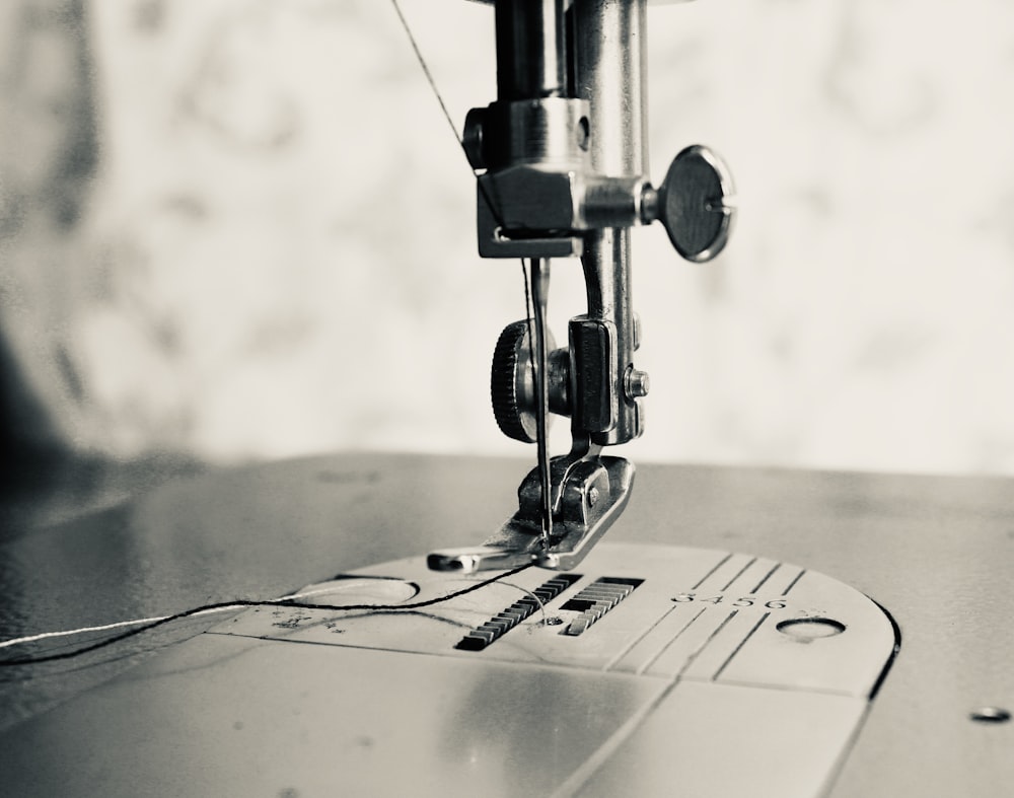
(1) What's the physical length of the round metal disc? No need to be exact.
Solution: Looks like 0.01m.
